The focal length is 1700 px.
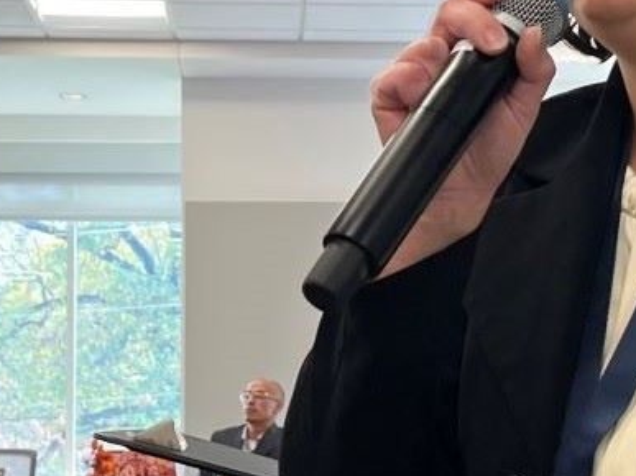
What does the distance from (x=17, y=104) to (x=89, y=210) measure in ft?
5.00

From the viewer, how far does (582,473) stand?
3.33 feet

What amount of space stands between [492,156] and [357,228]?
0.22 metres

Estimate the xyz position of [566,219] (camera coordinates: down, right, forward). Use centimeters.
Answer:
(-1, 16, 111)

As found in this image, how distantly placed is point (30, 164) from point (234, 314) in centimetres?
379

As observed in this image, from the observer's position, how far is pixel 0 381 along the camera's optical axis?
14654 millimetres

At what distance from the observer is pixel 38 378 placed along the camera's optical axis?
48.2ft

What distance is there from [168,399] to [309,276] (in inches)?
547

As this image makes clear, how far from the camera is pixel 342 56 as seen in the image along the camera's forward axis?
11278 millimetres

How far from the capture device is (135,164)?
48.0 feet

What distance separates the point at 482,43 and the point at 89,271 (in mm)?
13812

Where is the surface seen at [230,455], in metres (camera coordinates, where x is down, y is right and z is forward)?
(0.30, -0.12, 2.34)

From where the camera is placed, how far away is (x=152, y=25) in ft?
35.6

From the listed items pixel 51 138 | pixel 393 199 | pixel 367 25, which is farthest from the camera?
pixel 51 138

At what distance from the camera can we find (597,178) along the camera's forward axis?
3.69ft

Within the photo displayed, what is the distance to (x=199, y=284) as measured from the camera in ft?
38.1

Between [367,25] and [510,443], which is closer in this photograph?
[510,443]

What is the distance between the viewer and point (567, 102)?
125cm

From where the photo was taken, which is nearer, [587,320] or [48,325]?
[587,320]

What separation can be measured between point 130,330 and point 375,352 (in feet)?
45.0

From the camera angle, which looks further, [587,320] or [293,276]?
[293,276]

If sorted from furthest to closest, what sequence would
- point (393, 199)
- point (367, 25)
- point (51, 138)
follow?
point (51, 138), point (367, 25), point (393, 199)

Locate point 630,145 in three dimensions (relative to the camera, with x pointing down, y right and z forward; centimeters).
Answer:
(-6, 21, 116)
